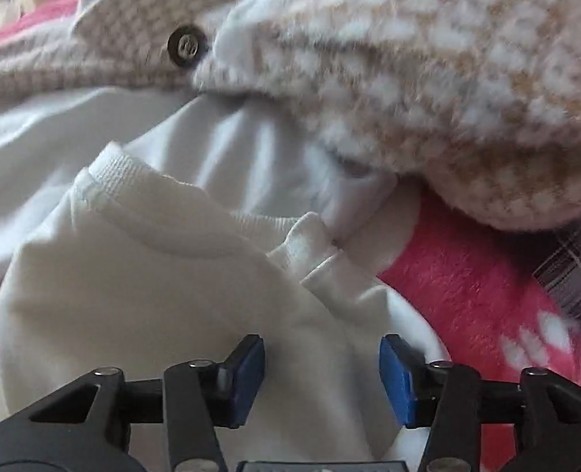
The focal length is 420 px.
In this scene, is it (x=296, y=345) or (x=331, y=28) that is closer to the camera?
(x=331, y=28)

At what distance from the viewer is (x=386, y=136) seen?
0.483 feet

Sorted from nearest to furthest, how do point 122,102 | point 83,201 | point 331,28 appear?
point 331,28, point 83,201, point 122,102

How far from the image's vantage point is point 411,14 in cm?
10.4

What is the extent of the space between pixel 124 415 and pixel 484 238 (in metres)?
0.172

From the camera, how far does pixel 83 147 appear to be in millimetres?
213

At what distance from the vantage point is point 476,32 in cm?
9.7

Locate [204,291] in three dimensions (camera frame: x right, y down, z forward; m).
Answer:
(-0.030, 0.019, 0.150)

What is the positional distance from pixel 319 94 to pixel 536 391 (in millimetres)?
111

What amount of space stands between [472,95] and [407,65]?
2.0cm

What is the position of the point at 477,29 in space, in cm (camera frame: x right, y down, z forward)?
(4.8, -5.5, 9.7)

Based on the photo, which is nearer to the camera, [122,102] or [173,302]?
[173,302]

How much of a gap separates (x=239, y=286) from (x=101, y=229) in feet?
0.174

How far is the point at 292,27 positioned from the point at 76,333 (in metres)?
0.118

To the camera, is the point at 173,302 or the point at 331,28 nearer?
the point at 331,28

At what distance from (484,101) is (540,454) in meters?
0.083

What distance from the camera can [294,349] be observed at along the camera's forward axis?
144mm

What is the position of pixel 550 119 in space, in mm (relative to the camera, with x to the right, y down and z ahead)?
(64, -29, 90)

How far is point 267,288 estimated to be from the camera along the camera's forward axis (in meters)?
0.154

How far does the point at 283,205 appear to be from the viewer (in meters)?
0.187

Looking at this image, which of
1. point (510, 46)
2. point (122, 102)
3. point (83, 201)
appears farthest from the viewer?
point (122, 102)

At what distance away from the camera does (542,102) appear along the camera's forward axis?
0.296 ft

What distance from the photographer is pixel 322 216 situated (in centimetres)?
18.3
